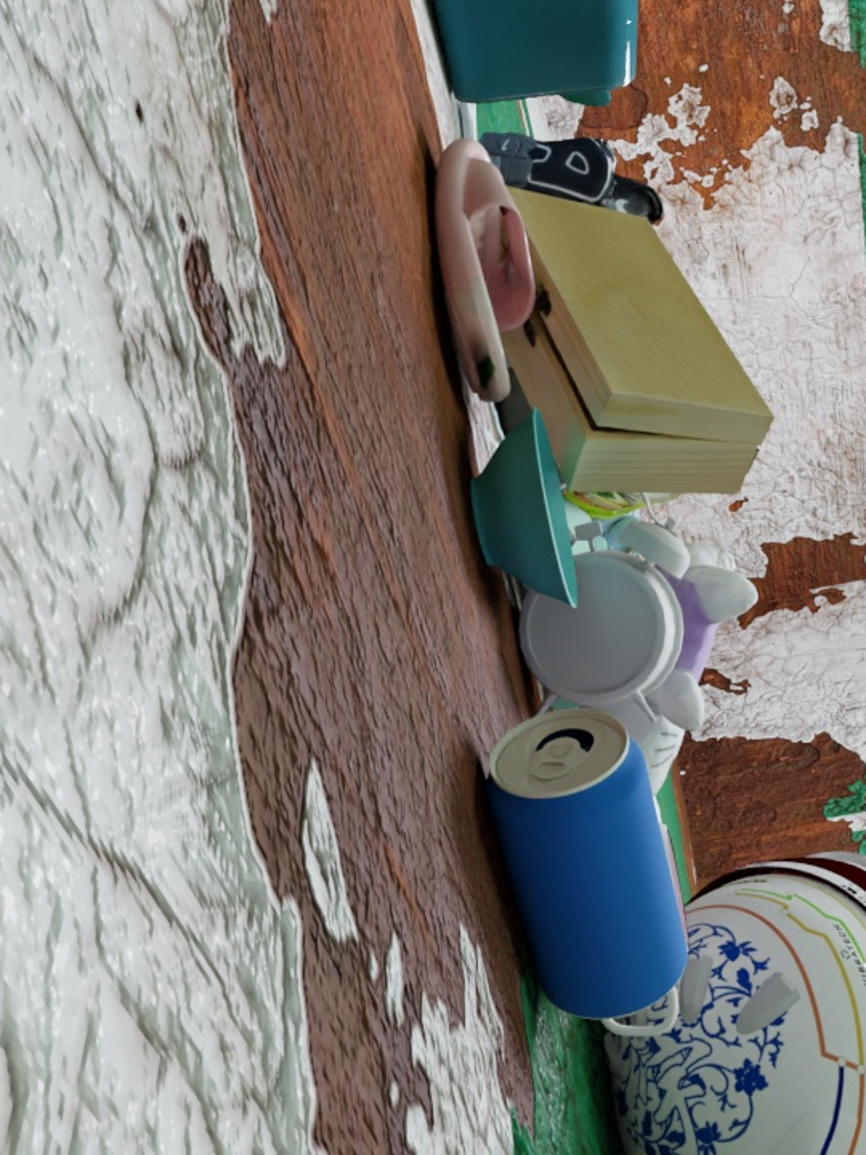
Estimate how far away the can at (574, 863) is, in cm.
73.3
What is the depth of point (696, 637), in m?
1.022
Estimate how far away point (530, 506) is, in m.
0.853
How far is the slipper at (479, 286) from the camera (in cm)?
93.8
